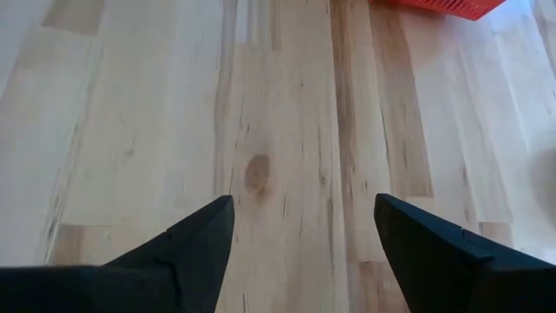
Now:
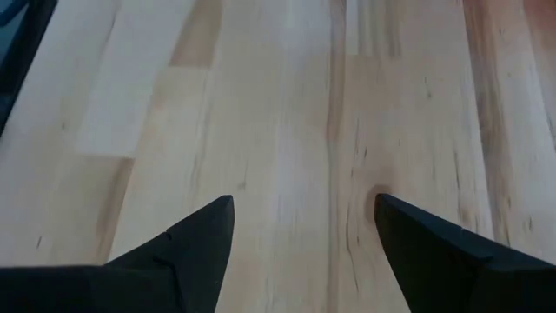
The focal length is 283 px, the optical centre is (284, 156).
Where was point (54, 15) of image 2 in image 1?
out of view
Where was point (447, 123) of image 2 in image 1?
[314, 108]
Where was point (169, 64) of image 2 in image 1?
[43, 25]
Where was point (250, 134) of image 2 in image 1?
[139, 105]
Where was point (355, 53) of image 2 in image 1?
[243, 42]
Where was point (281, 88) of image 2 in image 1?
[172, 64]
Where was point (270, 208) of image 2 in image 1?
[158, 174]
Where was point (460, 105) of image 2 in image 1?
[324, 95]
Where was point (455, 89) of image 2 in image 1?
[321, 82]
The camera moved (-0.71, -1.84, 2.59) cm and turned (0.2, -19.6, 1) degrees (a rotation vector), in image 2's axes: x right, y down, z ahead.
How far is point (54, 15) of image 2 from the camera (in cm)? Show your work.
Match in image 1: out of view, so can't triangulate
Depth ≈ 21.9 cm
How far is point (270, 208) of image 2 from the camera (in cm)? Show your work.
Match in image 1: (158, 174)
Lens distortion: small
Corrected for the turn = (158, 174) rotated by (-0.2, 19.6, -1) degrees = (263, 175)
Disparity in y = 175 − 208 = -33 px
Pixels from centre = 175 − 156 = 19 px
Depth = (focal length × move down − pixels from centre × move ahead) / disparity = (283 × (-1.84) − 19 × 2.59) / (-33) = (-520.72 − 49.21) / (-33) = -569.93 / (-33) = 17.3 cm
